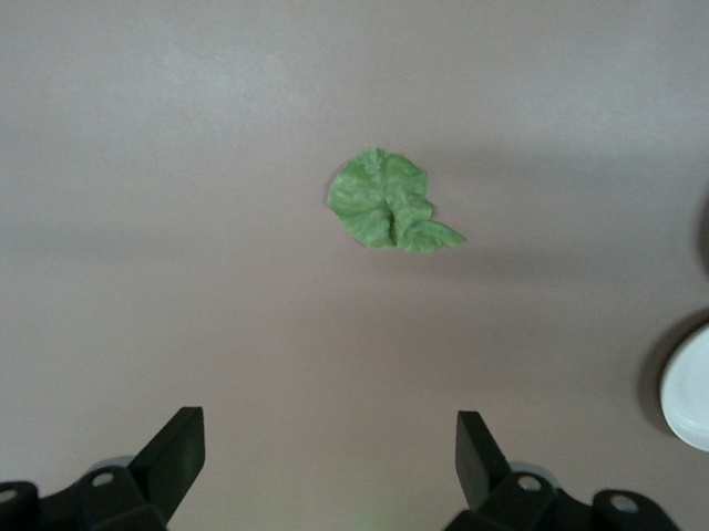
what depth is the point at [178, 322] at
Options: 0.505 m | 0.128 m | 0.255 m
-> 0.505 m
what depth is the point at [293, 139] at
Options: 0.438 m | 0.204 m | 0.942 m
-> 0.438 m
what depth is the point at [499, 479] at
Options: 0.113 m | 0.035 m | 0.052 m | 0.076 m
-> 0.113 m
what depth is the point at [299, 332] at
Options: 0.245 m | 0.170 m | 0.508 m | 0.353 m
-> 0.508 m
what depth is the point at [212, 137] at
Options: 0.234 m | 0.438 m
-> 0.438 m
what depth is the point at [487, 277] at
Options: 0.485 m | 0.887 m
-> 0.485 m
